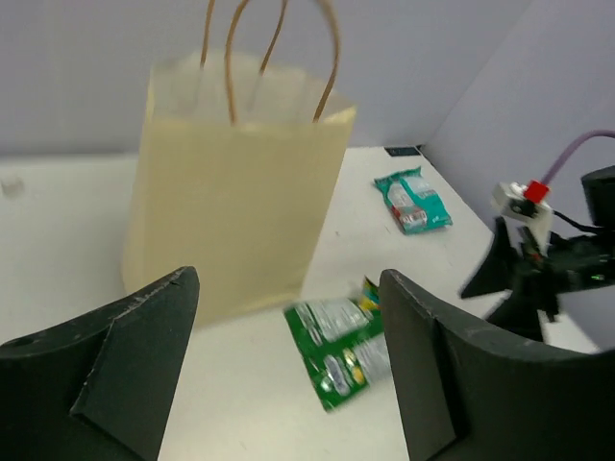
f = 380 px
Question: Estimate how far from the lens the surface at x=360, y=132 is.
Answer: Maybe 82.9 centimeters.

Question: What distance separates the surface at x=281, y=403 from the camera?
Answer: I'd estimate 43.0 centimeters.

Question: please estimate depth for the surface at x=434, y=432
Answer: Approximately 8.8 centimeters.

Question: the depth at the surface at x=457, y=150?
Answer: It's about 92.2 centimeters away.

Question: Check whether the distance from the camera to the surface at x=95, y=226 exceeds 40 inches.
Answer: No

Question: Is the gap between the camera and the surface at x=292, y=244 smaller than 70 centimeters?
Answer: Yes

